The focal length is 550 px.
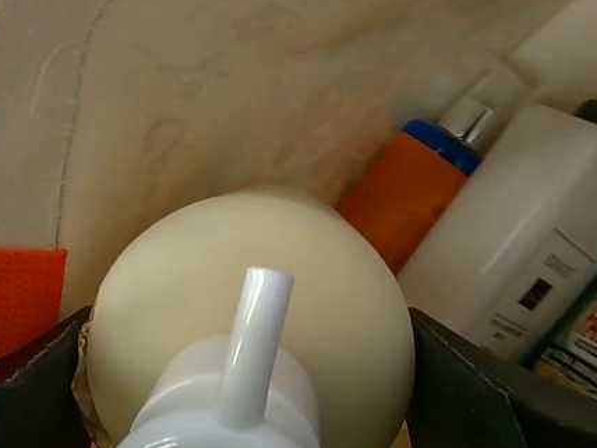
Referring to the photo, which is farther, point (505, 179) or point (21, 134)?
point (505, 179)

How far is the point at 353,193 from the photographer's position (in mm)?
293

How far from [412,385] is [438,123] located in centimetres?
18.8

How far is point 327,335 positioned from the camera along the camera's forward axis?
0.107 m

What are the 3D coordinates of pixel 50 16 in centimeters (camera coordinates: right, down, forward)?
(-5.0, -4.2, 10.7)

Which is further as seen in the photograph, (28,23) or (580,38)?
(580,38)

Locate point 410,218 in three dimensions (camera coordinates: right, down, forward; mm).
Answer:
(56, -2, 280)

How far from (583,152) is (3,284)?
0.229 meters

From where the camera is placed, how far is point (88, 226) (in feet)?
0.456

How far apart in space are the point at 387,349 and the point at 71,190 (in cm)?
8.3

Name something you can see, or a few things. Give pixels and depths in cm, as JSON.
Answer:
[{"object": "blue cap", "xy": [442, 145], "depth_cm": 27.5}, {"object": "beige bottle", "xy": [251, 304], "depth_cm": 8.3}, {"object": "white bottle", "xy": [544, 243], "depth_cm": 24.6}]

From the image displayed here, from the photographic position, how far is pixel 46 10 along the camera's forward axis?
0.106 metres

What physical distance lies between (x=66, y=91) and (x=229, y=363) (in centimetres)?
7.6

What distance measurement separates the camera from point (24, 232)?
120mm

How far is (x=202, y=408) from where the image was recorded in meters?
0.076

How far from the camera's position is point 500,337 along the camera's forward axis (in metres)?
0.260

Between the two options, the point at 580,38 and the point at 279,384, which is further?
the point at 580,38

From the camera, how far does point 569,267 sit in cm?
25.1
